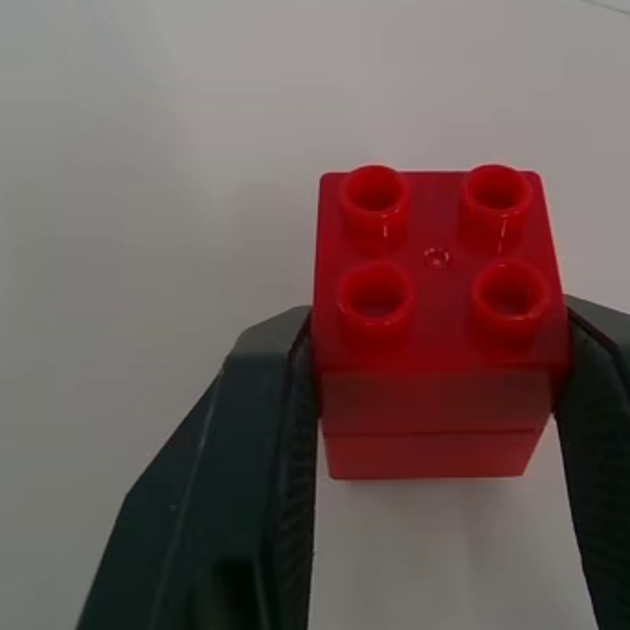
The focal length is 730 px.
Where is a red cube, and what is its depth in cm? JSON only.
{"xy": [432, 315], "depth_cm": 8.6}
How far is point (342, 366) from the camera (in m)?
0.083
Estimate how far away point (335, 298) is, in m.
0.087
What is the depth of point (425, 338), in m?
0.084
